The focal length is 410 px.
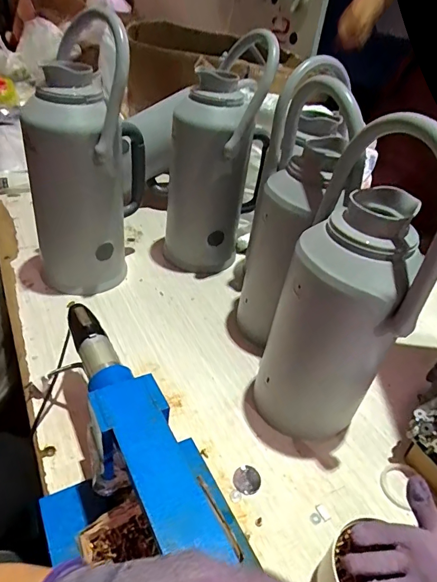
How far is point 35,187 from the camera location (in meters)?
0.696

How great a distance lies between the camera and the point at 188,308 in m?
0.802

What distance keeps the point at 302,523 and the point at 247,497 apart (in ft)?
0.237

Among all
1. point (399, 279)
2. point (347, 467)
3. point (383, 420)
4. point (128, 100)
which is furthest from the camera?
point (128, 100)

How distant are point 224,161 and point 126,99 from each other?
0.653m

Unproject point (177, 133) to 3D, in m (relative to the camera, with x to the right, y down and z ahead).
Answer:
(-0.079, -0.301, 0.774)

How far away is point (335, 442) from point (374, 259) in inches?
12.18

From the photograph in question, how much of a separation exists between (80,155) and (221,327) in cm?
38.1

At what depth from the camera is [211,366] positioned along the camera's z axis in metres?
0.699

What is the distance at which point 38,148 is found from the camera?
614 millimetres

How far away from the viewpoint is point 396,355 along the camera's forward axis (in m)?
0.772

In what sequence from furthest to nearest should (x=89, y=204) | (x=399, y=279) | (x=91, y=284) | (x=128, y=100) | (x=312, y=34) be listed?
(x=312, y=34) > (x=128, y=100) > (x=91, y=284) > (x=89, y=204) > (x=399, y=279)

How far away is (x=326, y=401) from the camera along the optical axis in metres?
0.561

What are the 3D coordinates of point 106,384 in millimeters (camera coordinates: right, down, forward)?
(-119, 100, 435)

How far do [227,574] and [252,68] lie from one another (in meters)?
1.121

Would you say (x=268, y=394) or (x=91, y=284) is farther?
(x=91, y=284)

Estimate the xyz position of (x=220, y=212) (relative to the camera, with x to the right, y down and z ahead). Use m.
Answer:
(0.005, -0.155, 0.799)

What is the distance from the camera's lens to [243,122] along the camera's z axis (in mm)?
688

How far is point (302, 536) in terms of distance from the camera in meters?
0.493

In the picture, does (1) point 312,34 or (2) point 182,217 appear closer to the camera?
(2) point 182,217

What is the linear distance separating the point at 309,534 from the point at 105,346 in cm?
33.8

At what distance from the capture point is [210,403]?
0.637 metres

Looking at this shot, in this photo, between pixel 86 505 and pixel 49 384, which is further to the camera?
pixel 49 384
